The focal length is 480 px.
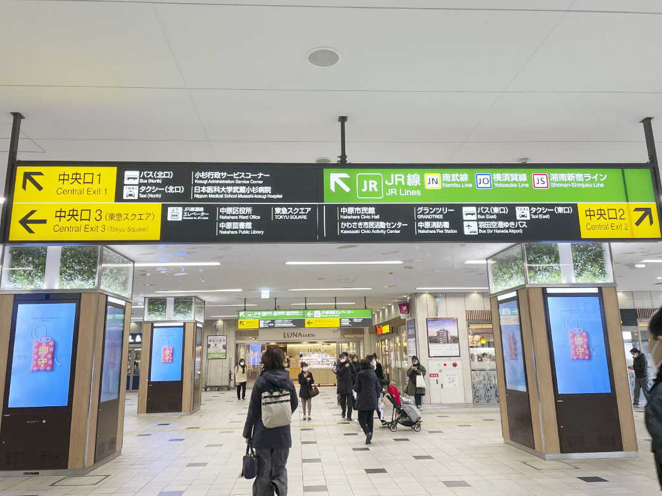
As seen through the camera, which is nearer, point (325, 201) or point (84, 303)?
point (325, 201)

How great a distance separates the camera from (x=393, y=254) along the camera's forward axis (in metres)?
8.81

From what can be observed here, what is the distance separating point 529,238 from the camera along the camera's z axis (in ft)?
12.4

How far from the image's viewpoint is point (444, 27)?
2.92 meters

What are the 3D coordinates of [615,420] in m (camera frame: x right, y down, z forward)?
(3.81, 2.31, 6.40)

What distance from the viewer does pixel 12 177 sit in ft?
11.8

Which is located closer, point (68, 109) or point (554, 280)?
point (68, 109)

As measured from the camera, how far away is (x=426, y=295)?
14.4m

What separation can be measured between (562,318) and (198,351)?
32.3 ft

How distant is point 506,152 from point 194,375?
10570 millimetres

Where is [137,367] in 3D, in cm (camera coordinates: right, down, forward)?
(-864, 535, 2120)

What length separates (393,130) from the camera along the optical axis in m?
4.30

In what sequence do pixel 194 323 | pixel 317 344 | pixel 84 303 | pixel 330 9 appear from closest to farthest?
pixel 330 9 < pixel 84 303 < pixel 194 323 < pixel 317 344

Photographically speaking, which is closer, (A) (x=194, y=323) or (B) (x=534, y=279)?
(B) (x=534, y=279)

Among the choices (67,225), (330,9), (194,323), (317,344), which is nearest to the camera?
(330,9)

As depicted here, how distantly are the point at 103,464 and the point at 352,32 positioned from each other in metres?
6.40

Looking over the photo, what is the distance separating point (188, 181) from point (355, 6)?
1.82 metres

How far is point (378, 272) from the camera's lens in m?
10.9

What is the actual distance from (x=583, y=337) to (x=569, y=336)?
0.19 m

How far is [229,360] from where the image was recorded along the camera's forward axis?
2178cm

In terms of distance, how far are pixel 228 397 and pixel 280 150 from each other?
47.2 ft

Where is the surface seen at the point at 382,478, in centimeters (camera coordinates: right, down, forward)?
(59, 266, 549)

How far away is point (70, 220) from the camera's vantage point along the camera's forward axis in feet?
11.6
